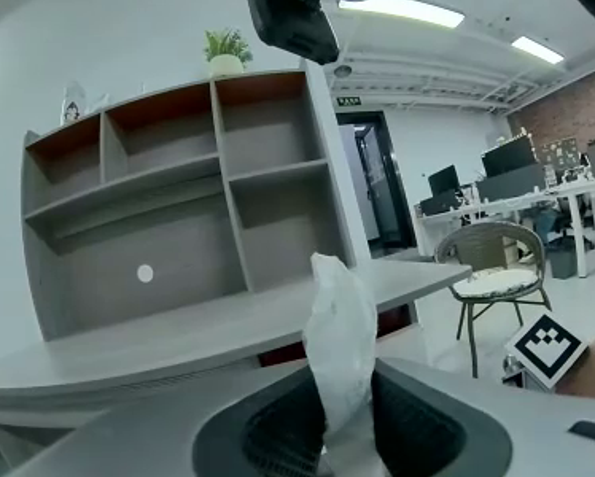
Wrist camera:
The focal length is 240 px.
Judge whether pixel x=470, y=248 lies more than 600 mm away from the camera. Answer yes or no.
Yes
Work out how far pixel x=147, y=366 is from the camera's viewpoint. (Unit: mm)
About 234 mm
From where the camera sits, does pixel x=484, y=129 lie nearer than pixel x=269, y=271? Answer yes or no.
No
